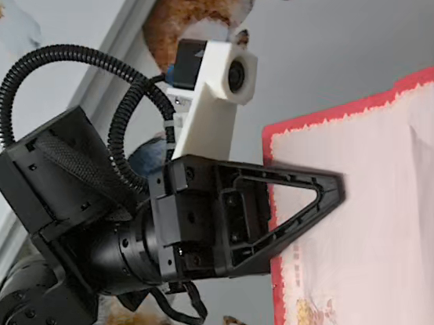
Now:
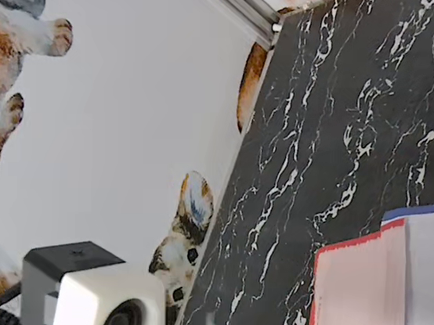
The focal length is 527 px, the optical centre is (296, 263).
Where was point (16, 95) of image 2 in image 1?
[243, 31]
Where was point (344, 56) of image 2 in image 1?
out of view
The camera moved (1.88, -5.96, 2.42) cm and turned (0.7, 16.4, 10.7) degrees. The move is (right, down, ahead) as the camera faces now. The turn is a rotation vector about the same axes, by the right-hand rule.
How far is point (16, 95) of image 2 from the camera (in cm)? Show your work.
Same point in image 1: (243, 31)
Lens distortion: small, but non-square pixels can throw off triangulation
Estimated depth ≈ 64.6 cm
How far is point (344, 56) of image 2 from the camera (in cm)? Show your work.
Same point in image 1: out of view, so can't triangulate
Estimated depth ≈ 65.7 cm
